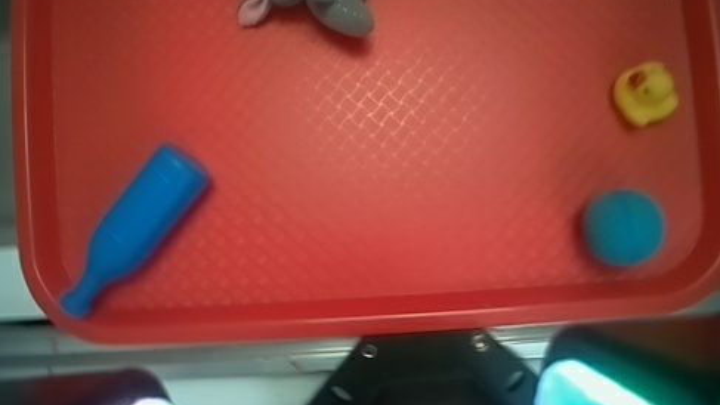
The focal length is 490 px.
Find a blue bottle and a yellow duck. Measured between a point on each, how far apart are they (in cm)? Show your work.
Blue bottle: pixel (172, 181), depth ≈ 24.8 cm
Yellow duck: pixel (645, 89), depth ≈ 25.6 cm
Difference across the image ≈ 25.5 cm
Depth difference = 25.6 - 24.8 = 0.8 cm
Straight-line distance = √(difference across the image² + depth difference²) = √(25.5² + 0.8²) = 25.5 cm
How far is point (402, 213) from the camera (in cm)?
27.1
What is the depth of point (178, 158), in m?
0.247
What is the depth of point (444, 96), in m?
0.271
